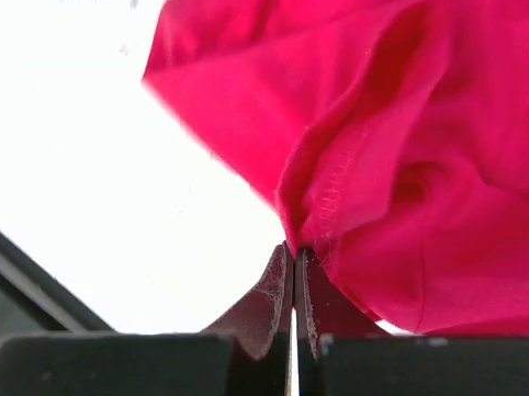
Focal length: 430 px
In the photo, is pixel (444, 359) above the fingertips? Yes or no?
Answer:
No
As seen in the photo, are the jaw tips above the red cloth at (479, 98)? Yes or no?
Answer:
No
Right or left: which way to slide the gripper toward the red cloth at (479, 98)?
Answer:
Right
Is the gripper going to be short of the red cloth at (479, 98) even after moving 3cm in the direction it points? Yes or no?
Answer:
Yes
